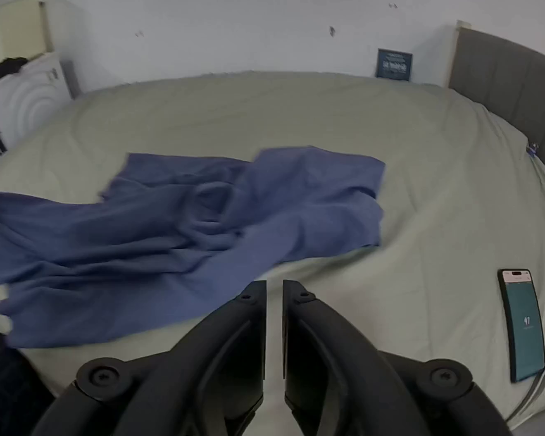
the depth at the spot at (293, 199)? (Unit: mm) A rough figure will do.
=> 320 millimetres
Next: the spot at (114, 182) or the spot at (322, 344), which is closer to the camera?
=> the spot at (322, 344)
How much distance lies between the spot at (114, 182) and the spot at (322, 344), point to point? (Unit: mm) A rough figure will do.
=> 437 millimetres
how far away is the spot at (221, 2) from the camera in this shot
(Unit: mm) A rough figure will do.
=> 708 millimetres
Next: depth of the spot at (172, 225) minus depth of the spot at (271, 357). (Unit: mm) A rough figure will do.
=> 104 millimetres
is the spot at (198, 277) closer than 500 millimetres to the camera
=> yep
